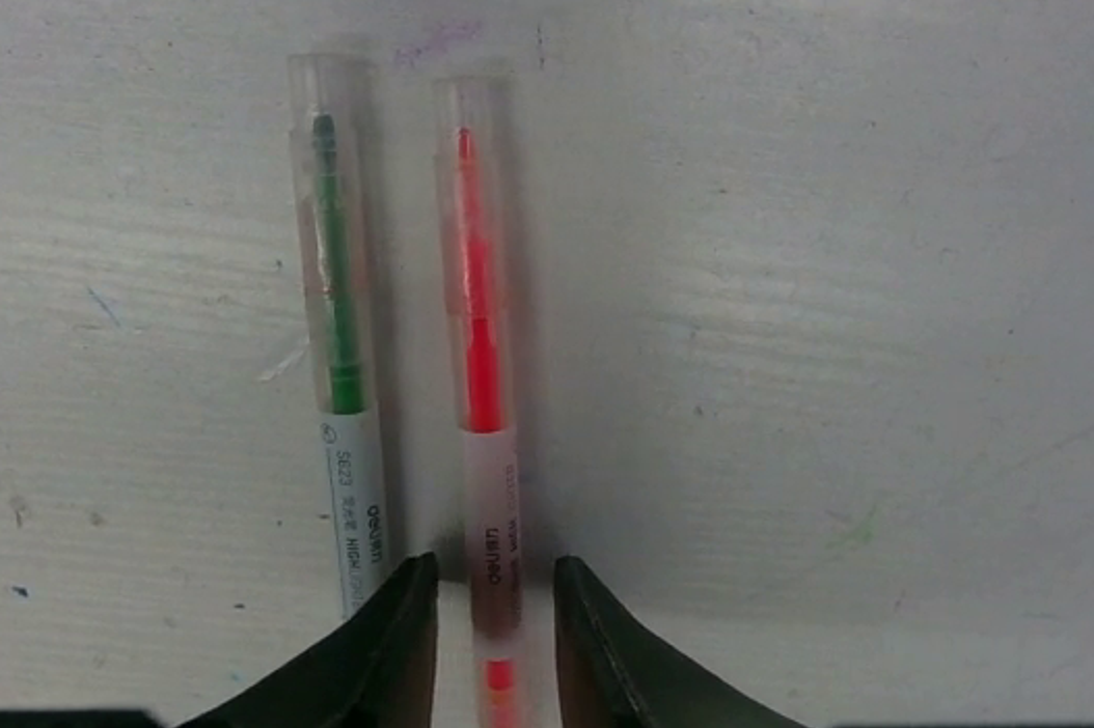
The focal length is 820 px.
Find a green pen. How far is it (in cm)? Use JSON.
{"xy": [324, 154], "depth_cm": 12.0}
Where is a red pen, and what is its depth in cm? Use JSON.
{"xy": [468, 144], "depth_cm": 11.8}
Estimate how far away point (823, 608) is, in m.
0.154
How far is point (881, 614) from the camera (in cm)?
15.4
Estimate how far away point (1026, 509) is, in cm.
14.2
